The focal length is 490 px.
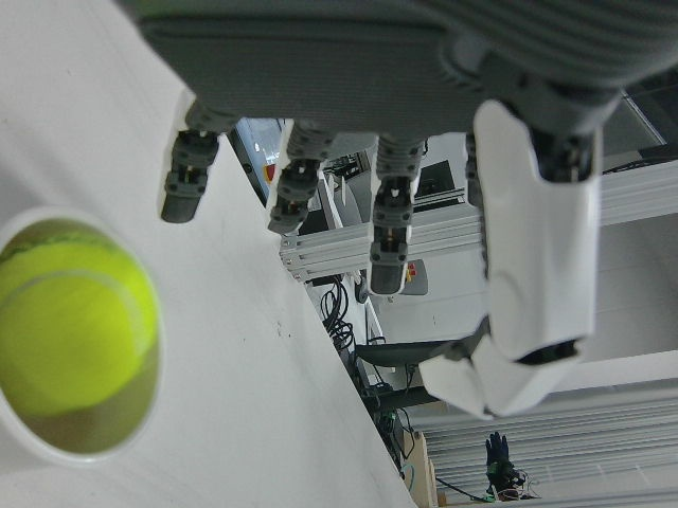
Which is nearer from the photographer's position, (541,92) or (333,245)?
(541,92)

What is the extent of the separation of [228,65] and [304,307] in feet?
2.248

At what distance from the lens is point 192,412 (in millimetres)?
401

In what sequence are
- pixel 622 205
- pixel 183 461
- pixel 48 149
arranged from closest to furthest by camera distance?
pixel 48 149
pixel 183 461
pixel 622 205

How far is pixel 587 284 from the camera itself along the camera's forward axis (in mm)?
81

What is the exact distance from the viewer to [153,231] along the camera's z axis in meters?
0.395

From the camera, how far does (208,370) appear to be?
0.438 metres

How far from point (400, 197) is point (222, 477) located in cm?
33.6

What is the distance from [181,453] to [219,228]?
0.228 metres

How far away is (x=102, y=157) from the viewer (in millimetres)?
350

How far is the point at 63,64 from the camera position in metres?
0.327

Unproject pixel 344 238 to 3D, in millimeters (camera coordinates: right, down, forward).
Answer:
(6, -19, 692)

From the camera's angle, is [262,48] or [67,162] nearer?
[262,48]

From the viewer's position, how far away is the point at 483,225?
8.8cm

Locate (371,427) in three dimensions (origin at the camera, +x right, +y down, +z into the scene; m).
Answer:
(0.067, 0.386, 1.078)

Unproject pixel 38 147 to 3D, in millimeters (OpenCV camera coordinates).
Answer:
(-181, -63, 293)

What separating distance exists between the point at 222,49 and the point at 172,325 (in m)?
0.347

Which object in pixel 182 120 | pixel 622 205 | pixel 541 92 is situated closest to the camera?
pixel 541 92

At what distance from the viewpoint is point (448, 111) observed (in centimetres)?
9.0

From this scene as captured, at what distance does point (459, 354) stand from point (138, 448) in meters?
0.298

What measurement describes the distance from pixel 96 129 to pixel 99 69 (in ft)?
0.171

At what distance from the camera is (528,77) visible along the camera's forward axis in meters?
0.070

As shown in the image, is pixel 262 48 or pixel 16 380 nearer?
pixel 262 48
